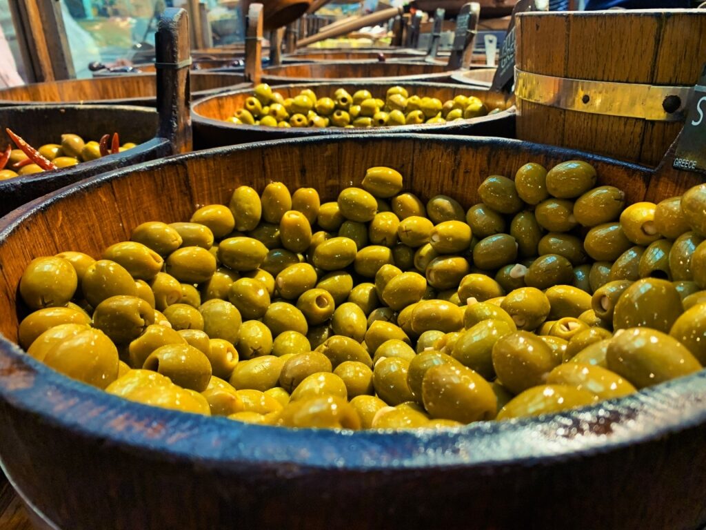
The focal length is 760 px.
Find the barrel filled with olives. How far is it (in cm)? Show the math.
Location: (347, 112)
Opposite edges: (195, 115), (511, 104)
Span in the image = √((511 − 195)² + (115 − 104)²) = 316 px
Physical span ≈ 42.3 cm
Depth = focal length × physical span ÷ span in the image = 760 × 42.3 ÷ 316 = 101.7 cm
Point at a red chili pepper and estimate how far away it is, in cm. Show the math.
Location: (31, 152)
Opposite edges: (5, 129), (54, 169)
Span in the image = √((54 − 5)² + (169 − 129)²) = 63 px
Physical span ≈ 7.4 cm
Depth = focal length × physical span ÷ span in the image = 760 × 7.4 ÷ 63 = 89.3 cm
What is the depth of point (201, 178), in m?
0.680
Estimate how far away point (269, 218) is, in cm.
70.2
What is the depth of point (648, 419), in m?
0.388
